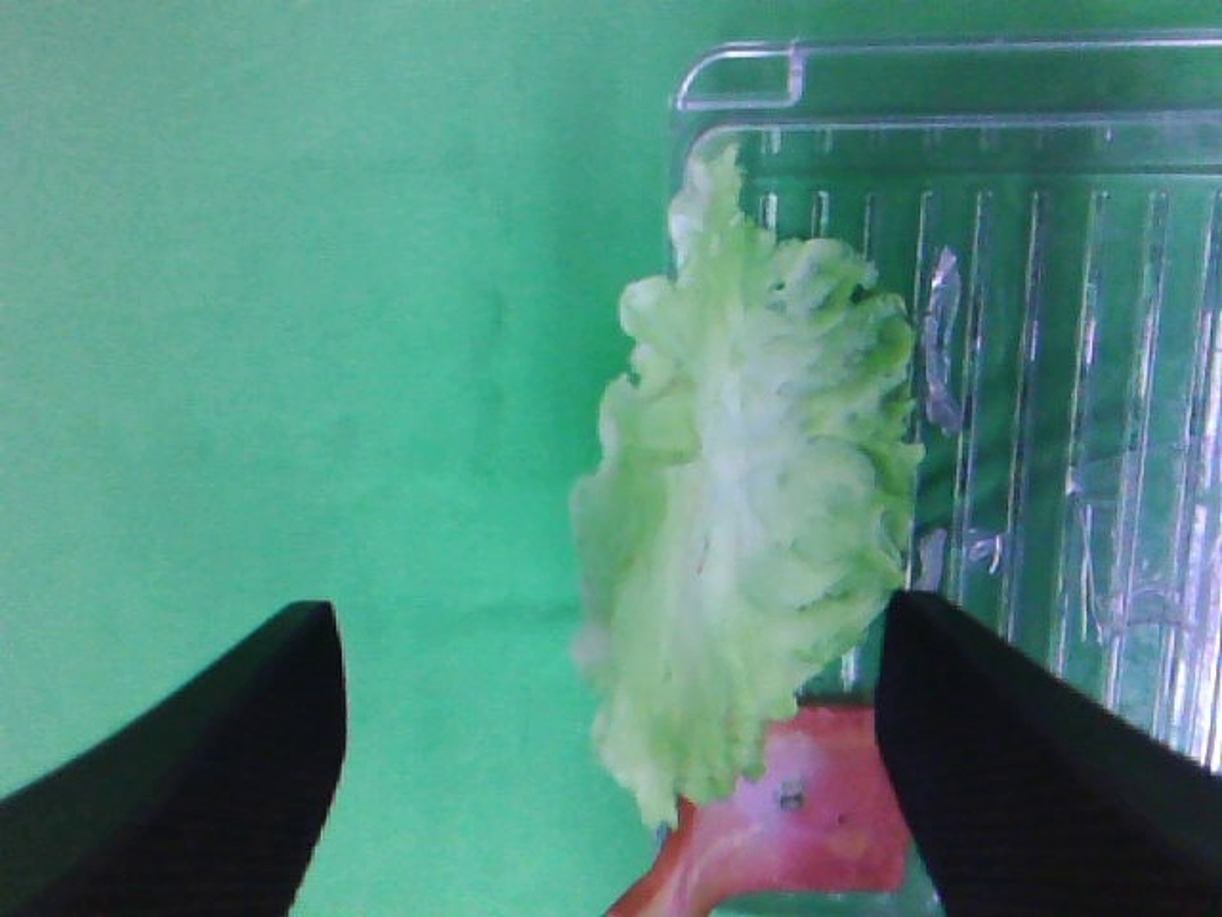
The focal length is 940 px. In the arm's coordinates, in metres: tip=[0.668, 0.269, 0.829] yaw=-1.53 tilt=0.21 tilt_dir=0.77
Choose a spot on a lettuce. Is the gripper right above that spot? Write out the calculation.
Lettuce: at (745, 507)
Spot straight below the gripper: (619, 613)
Offset right in the picture: about 0.020 m
Offset up in the picture: about -0.001 m
Picture right, in the arm's axes = (cos(yaw), sin(yaw)) = (cos(-1.53), sin(-1.53)) = (0.041, -0.999)
Picture up, in the arm's axes = (-sin(yaw), cos(yaw)) = (0.999, 0.041)
Move = offset right * picture right + offset up * picture up = 0.020 * (0.041, -0.999) + (-0.001) * (0.999, 0.041) = (0.000, -0.020) m
Target = tip + move = (0.668, 0.269) + (0.000, -0.020) = (0.668, 0.249) m
Distance to move = sqrt(0.000^2 + (-0.020)^2) = 0.02000 m
Lined up (within 0.02 m)? 0.02000 >= 0.02, so no
